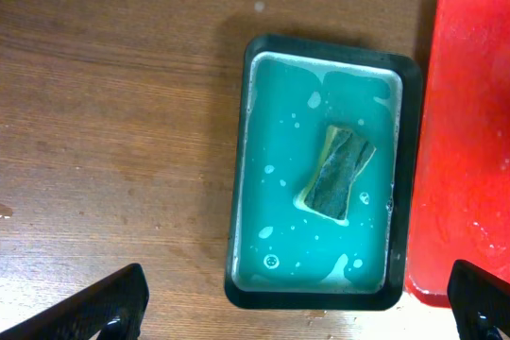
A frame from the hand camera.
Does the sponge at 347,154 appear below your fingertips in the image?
no
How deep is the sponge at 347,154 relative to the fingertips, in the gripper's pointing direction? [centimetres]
~23.6 cm
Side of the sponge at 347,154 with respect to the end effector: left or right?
right
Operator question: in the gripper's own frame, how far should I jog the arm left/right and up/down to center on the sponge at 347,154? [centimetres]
5.0 cm right / 5.8 cm down
